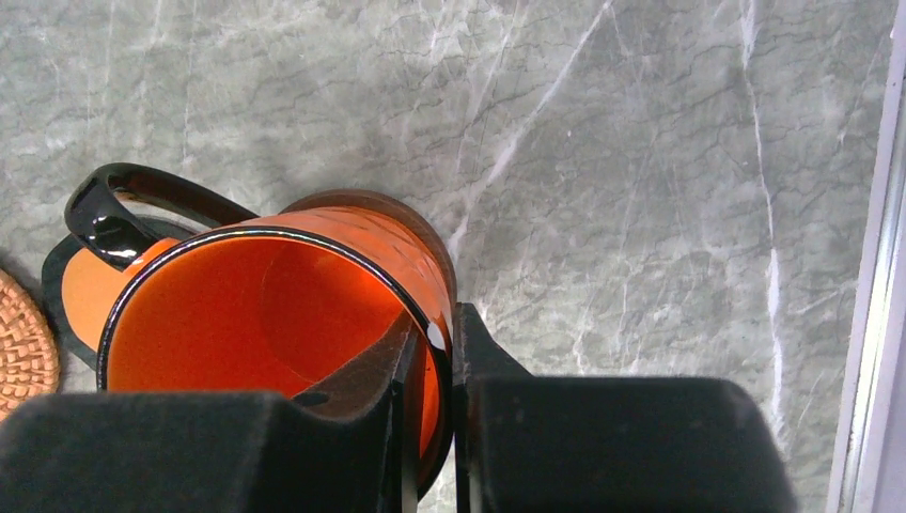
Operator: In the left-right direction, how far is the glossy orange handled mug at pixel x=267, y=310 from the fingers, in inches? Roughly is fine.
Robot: 3 to the left
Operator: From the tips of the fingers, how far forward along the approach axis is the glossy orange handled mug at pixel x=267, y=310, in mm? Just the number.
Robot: 15
